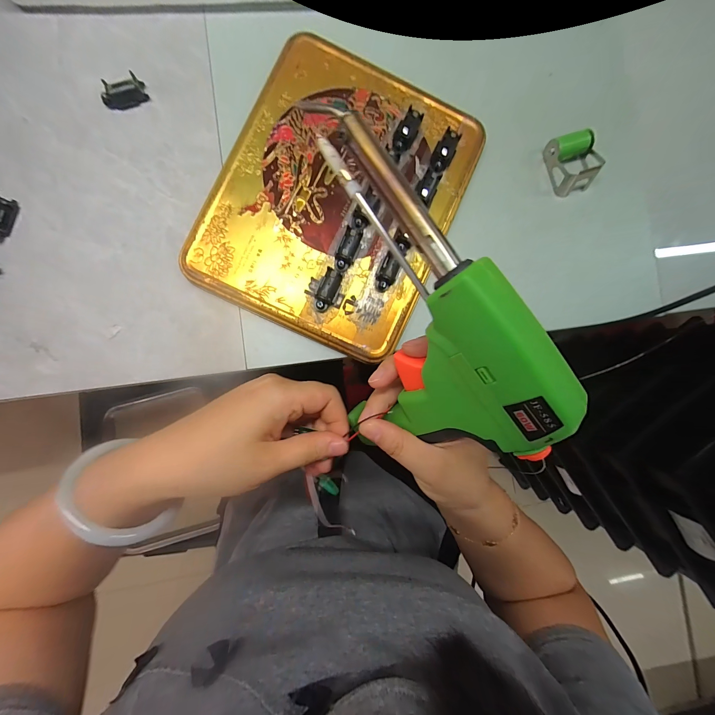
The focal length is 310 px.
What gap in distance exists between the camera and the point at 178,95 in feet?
0.872

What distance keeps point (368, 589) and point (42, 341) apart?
323mm

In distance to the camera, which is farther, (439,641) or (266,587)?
(266,587)

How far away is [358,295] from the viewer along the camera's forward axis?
26.0cm

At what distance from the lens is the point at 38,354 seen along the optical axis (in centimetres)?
25.1

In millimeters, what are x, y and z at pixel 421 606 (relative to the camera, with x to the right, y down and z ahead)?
(45, 173, 214)

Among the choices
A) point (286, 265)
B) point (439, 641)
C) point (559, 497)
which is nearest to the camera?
point (439, 641)

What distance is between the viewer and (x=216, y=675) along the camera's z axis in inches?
6.38

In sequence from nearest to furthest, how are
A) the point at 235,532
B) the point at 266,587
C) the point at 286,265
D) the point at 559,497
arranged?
the point at 266,587 < the point at 286,265 < the point at 235,532 < the point at 559,497

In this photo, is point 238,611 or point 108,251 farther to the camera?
point 108,251

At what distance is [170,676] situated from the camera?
0.550 ft

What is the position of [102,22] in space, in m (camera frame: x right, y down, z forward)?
(-0.218, -0.287, 0.263)

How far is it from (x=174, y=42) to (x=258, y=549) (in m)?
0.486

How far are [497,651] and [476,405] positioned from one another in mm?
173

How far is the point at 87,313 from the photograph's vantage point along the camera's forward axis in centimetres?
25.5

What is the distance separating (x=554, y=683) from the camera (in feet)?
0.603

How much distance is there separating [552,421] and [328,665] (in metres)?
0.199

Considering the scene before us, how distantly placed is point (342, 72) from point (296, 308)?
0.681 feet

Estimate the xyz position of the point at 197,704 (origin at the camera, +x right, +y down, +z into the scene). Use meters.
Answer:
(-0.079, 0.172, 0.152)

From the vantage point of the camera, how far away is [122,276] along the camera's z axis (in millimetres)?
261

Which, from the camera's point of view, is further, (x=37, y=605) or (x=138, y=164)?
(x=138, y=164)

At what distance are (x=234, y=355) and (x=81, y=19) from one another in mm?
314

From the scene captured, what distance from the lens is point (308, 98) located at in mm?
259
